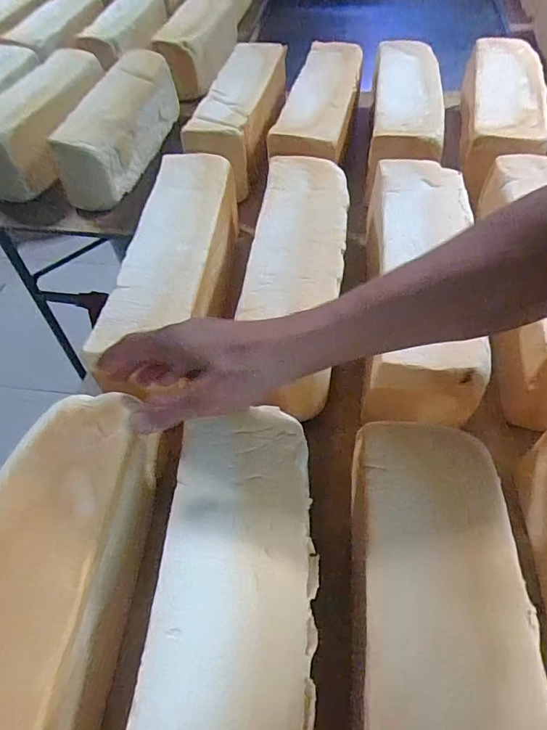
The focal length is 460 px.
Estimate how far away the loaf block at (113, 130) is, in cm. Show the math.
Edges: (170, 71), (64, 192)
Physical size ≈ 27.6 cm
Size in pixels = √((170 - 64)² + (192 - 71)²) = 161 px
Depth = focal length × physical size / size in pixels = 460 × 27.6 / 161 = 78.9 cm
